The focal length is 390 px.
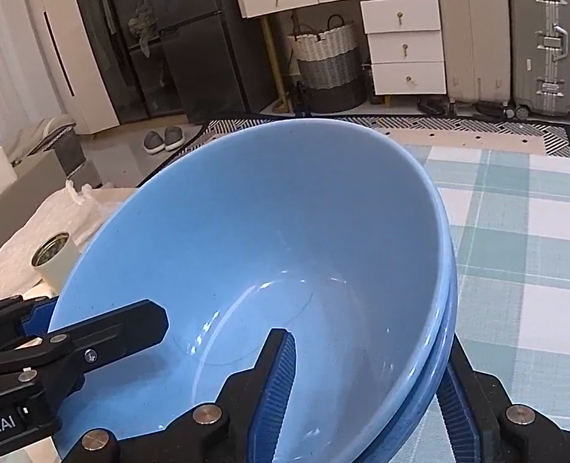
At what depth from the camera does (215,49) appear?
6.321 feet

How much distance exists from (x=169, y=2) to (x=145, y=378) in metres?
2.219

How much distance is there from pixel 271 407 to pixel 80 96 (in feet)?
10.746

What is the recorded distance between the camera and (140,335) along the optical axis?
15.6cm

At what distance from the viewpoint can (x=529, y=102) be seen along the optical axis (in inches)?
54.07

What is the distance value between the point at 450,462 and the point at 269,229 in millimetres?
198

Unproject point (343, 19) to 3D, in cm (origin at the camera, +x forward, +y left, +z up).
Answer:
(187.7, -26.9, 115.6)

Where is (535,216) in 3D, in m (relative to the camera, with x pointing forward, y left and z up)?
(0.376, -0.284, 0.019)

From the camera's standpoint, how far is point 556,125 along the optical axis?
1.332 meters

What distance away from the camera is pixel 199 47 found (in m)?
1.957

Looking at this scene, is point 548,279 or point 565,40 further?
point 565,40

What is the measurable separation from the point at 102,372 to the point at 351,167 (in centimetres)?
14.7

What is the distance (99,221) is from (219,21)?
1.433 metres

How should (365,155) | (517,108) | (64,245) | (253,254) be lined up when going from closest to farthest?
(365,155) < (253,254) < (64,245) < (517,108)

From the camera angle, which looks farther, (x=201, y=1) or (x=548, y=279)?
(x=201, y=1)

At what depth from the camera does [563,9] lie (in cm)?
104.4

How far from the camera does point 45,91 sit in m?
2.658

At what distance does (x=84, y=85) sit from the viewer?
258.1 centimetres

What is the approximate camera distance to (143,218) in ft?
0.628

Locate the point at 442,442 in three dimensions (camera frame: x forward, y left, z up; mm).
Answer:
(227, -105, -150)

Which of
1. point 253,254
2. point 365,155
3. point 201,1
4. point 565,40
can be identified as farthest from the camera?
point 201,1

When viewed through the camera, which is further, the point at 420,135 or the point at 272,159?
the point at 420,135

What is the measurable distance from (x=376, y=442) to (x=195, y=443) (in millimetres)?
40
